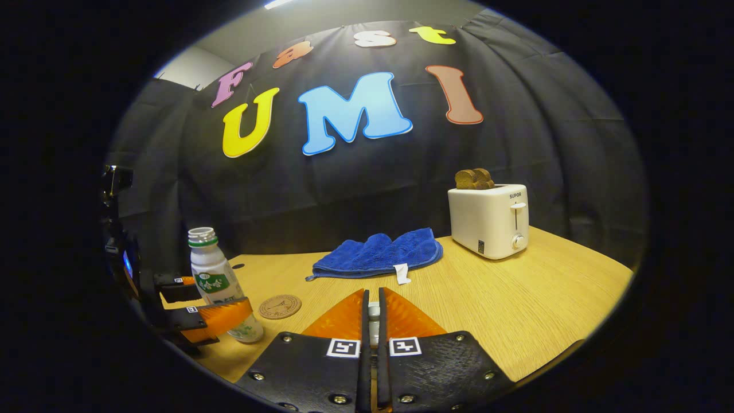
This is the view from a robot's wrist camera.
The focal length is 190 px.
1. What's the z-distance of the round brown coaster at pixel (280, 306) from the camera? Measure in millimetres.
Depth: 257 mm.
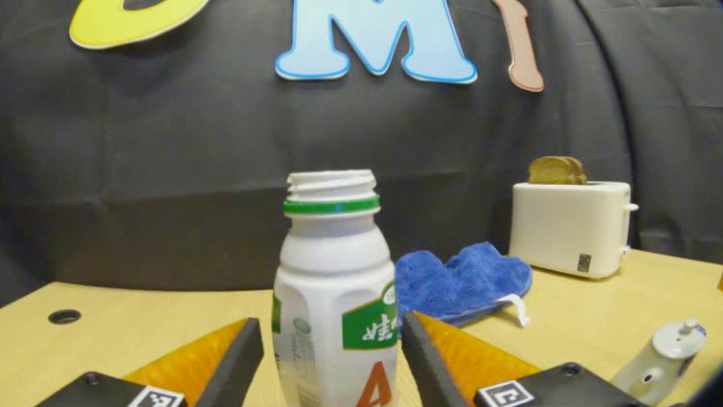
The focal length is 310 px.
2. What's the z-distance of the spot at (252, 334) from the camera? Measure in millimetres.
Depth: 126 mm.
